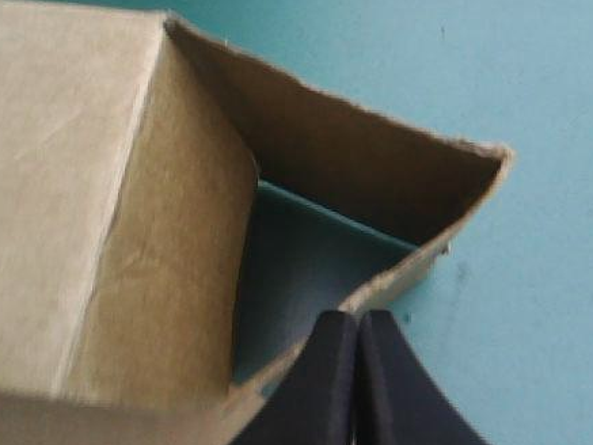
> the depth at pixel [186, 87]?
20 centimeters
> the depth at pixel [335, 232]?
36 centimeters
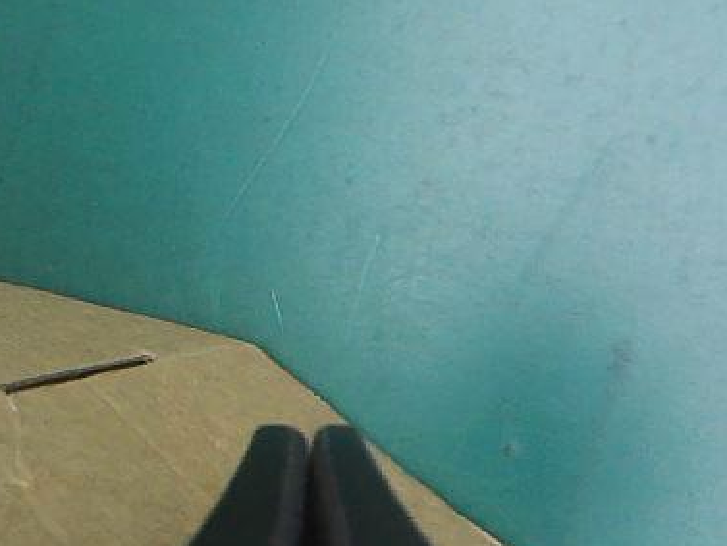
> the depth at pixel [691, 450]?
25 centimeters
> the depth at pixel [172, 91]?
28 centimeters
